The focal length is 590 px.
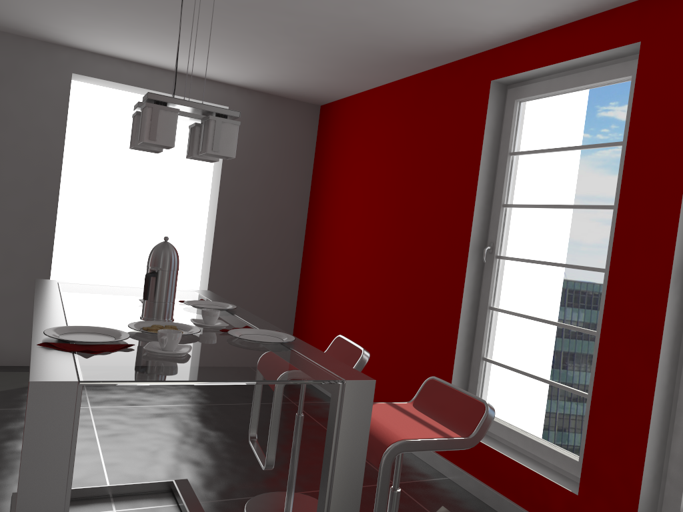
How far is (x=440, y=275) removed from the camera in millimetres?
3828

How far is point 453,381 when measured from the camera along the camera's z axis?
3.63 m

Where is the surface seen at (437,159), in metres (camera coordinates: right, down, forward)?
(0.64, -0.65, 3.98)

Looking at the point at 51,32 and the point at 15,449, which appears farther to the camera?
the point at 51,32

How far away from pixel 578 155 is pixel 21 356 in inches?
173

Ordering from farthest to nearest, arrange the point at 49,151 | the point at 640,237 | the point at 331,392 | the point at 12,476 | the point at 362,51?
the point at 49,151 > the point at 362,51 > the point at 12,476 > the point at 640,237 > the point at 331,392

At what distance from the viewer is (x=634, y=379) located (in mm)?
2550

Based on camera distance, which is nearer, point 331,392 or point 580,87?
point 331,392

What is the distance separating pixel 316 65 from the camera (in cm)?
441

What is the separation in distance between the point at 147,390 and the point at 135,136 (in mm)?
3026

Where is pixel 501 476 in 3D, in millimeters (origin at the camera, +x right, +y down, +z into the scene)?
(864, 1187, 3184)

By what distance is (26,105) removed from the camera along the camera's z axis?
465 cm

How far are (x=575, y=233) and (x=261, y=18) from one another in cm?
220

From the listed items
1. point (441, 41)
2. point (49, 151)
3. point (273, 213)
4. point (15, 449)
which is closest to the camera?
point (15, 449)

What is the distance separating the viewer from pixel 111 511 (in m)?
2.67

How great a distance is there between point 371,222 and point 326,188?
960 mm

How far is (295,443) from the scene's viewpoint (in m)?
2.83

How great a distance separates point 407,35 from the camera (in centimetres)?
354

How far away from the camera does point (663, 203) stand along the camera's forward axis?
2.51 meters

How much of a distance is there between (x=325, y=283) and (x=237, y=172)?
51.8 inches

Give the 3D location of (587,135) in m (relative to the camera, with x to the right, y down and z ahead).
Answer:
(1.27, -0.62, 3.04)

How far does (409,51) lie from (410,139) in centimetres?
67
